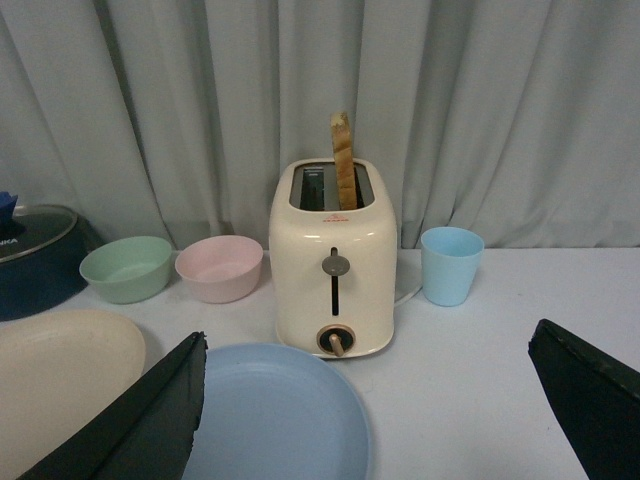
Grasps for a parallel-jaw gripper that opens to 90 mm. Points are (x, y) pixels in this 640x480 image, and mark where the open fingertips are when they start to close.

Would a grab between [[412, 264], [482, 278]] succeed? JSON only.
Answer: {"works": true}

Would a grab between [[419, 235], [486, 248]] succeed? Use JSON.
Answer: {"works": false, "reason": "slips"}

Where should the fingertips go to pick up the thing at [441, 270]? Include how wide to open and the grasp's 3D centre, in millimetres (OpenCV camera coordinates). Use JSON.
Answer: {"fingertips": [[412, 251], [486, 266]], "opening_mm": 90, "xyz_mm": [160, 17, 499]}

